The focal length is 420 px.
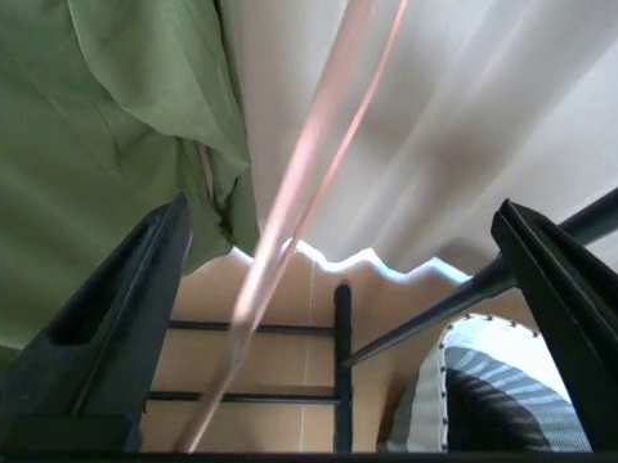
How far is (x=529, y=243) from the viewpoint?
15.5 centimetres

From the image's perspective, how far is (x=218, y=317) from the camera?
1.02m

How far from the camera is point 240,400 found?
3.240ft

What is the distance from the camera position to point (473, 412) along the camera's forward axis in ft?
3.09

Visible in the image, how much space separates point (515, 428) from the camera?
0.90m

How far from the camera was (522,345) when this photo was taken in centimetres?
72.7
